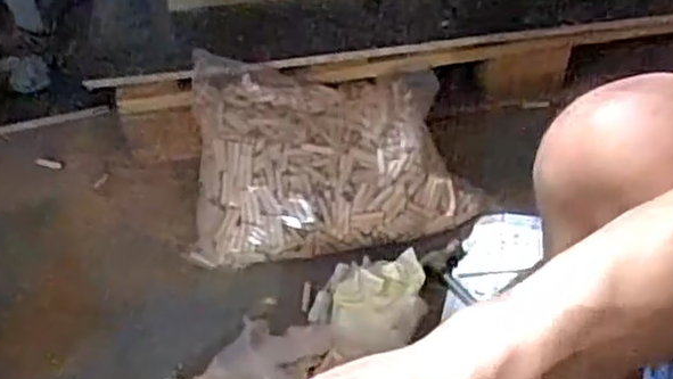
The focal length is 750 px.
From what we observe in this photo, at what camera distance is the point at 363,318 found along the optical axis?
0.858m

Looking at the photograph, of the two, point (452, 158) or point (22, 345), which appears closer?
point (22, 345)

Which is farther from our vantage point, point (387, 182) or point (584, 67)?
point (584, 67)

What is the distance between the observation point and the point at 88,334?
0.928 meters

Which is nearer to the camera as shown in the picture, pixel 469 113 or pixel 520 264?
pixel 520 264

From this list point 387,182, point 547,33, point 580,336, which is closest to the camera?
point 580,336

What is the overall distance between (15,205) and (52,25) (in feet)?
0.834

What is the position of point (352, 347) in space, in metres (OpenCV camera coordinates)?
(0.018, 0.176, 0.836)

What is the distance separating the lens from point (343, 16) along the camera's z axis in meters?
1.088

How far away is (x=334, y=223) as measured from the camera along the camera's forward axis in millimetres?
906

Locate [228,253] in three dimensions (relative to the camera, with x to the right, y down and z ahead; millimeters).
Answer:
(-135, 79, 938)

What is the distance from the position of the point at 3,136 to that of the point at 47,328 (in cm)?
31.6

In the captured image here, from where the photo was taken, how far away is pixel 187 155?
3.440 feet

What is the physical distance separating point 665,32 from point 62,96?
863 mm

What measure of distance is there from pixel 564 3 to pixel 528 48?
114 millimetres

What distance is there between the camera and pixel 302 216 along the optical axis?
2.957 feet

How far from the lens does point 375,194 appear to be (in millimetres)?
907

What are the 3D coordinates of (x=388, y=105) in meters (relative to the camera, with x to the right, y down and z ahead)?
(0.070, -0.112, 1.005)

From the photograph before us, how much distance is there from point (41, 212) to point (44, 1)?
0.289 meters

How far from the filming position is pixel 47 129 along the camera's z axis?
1.082m

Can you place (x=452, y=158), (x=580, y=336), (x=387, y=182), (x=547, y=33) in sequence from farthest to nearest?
1. (x=452, y=158)
2. (x=547, y=33)
3. (x=387, y=182)
4. (x=580, y=336)

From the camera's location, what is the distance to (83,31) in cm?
108.2

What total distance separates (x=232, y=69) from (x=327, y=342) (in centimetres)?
36.4
